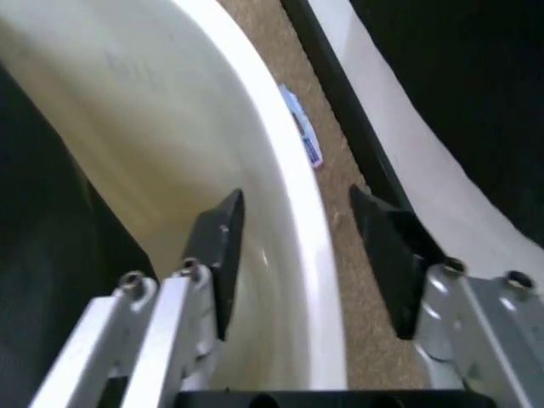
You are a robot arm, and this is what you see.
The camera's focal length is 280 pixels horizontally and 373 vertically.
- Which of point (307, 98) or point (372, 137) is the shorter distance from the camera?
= point (372, 137)
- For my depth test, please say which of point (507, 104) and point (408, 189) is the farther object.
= point (408, 189)
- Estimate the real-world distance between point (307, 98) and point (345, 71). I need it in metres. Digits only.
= 0.069
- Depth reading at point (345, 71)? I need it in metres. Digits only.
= 0.318
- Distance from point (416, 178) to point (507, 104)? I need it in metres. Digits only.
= 0.156
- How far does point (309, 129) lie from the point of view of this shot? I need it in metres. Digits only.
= 0.367
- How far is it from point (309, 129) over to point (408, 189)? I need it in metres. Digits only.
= 0.137
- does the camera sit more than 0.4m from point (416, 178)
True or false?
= false
